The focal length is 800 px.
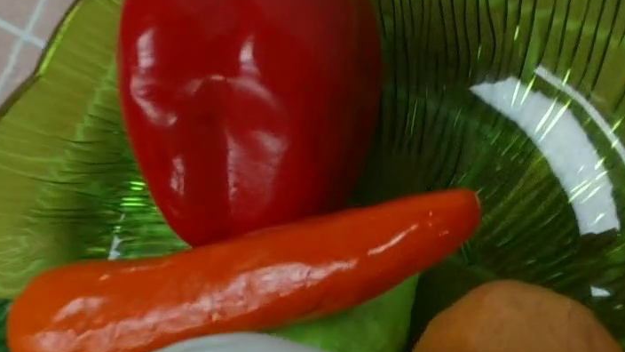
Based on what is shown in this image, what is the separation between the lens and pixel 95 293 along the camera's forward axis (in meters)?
0.206

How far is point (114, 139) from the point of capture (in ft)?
0.971

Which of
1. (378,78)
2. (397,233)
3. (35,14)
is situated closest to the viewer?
(397,233)

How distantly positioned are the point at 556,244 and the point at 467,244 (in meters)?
0.025

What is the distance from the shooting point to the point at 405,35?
0.271 m

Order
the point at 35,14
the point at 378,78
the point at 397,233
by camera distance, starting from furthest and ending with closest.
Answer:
the point at 35,14 > the point at 378,78 > the point at 397,233

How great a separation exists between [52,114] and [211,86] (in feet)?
0.320

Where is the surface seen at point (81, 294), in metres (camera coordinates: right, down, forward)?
(-0.061, 0.031, 0.207)

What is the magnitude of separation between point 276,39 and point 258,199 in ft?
0.142

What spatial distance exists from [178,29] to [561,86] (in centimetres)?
11.2

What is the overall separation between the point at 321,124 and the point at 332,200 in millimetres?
22

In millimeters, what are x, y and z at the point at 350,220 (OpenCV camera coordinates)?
(9, 11, 196)

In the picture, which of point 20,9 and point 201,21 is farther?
point 20,9

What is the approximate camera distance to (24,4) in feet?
1.133

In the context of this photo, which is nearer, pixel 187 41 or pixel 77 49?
pixel 187 41

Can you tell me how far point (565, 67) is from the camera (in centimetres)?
24.2

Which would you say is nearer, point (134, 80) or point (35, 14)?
point (134, 80)

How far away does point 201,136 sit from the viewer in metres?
0.219

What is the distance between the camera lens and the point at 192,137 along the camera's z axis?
0.716 feet

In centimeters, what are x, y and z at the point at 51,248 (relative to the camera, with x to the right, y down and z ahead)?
(-9.4, 2.6, 28.2)

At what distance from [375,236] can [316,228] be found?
0.051 feet

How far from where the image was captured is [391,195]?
0.265m

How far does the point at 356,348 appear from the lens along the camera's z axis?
20.5cm
